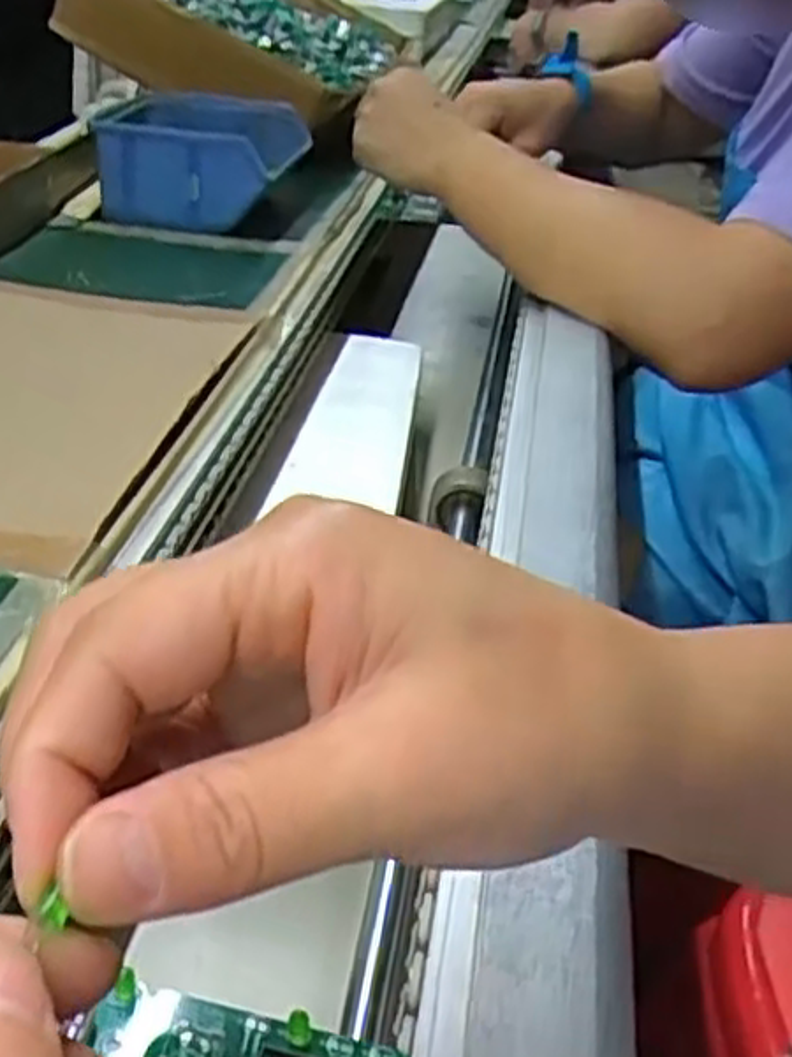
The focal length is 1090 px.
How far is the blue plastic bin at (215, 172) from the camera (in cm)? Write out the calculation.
Opposite edges: (95, 147), (311, 147)
Physical size ≈ 16.4 cm
Size in the image = 311 - 95 = 216 px
Depth = focal length * physical size / size in the image = 1090 * 16.4 / 216 = 82.8 cm
